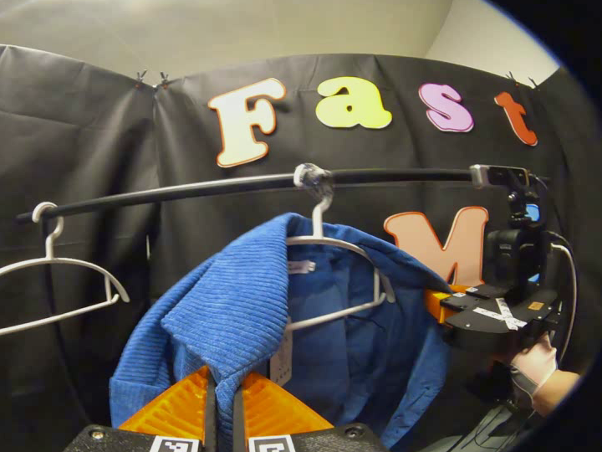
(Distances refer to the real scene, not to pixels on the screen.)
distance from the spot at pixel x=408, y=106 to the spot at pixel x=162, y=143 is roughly 84 cm
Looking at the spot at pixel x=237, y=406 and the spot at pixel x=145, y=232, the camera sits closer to the spot at pixel x=237, y=406.
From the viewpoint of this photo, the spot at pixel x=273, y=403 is 9 cm away.
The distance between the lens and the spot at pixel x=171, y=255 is 74 cm.
